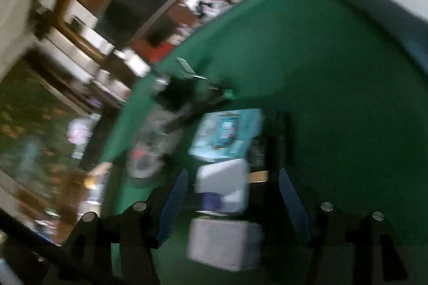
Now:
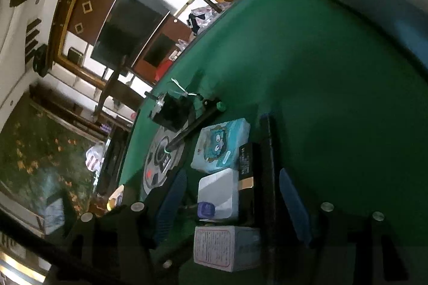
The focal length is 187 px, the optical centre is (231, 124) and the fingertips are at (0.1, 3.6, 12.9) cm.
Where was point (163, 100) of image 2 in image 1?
[169, 79]
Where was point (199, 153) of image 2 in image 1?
[202, 139]
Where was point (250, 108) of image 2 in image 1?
[261, 99]
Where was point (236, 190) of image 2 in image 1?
[246, 182]
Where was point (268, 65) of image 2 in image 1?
[285, 62]
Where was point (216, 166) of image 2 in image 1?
[223, 155]
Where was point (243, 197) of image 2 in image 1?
[254, 191]
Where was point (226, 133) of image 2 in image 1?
[239, 121]
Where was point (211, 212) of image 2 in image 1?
[214, 203]
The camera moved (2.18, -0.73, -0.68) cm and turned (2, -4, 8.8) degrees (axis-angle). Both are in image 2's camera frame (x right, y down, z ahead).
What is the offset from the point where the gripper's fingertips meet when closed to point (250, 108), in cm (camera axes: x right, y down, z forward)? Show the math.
Same point in image 1: (261, 99)
Lens distortion: small
Without the rotation = (261, 99) rotated by (-2, 4, -8.8) degrees = (271, 100)
Disparity in x = 271 - 250 = 21 px
Pixels from centre = 271 - 231 = 40 px
Depth = (focal length * move right - pixels from centre * move ahead) / disparity = (187 * 2.18 - 40 * (-0.68)) / 21 = (407.66 - (-27.2)) / 21 = 434.86 / 21 = 20.7 cm
Right of the camera = (x - centre x) * depth / focal length = (250 - 231) * 20.7 / 187 = 2.1 cm
Down from the camera = (y - centre y) * depth / focal length = (108 - 124) * 20.7 / 187 = -1.8 cm
Offset = (right, down, depth) - fingertips = (2.1, -1.8, 20.7) - (0.1, 3.6, 12.9) = (2.0, -5.4, 7.8) cm
Between the fingers? no
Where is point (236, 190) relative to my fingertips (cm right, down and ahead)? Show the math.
Same point in image 1: (246, 182)
Lens distortion: small
Without the rotation = (246, 182) rotated by (-2, 4, -8.8) degrees = (269, 186)
Disparity in x = 269 - 236 = 33 px
Pixels from centre = 269 - 231 = 38 px
Depth = (focal length * move right - pixels from centre * move ahead) / disparity = (187 * 2.18 - 38 * (-0.68)) / 33 = (407.66 - (-25.84)) / 33 = 433.5 / 33 = 13.1 cm
Right of the camera ~ 0.4 cm
Down from the camera ~ 4.9 cm
Offset = (right, down, depth) - fingertips = (0.4, 4.9, 13.1) - (0.1, 3.6, 12.9) = (0.3, 1.3, 0.2) cm
Between the fingers? maybe
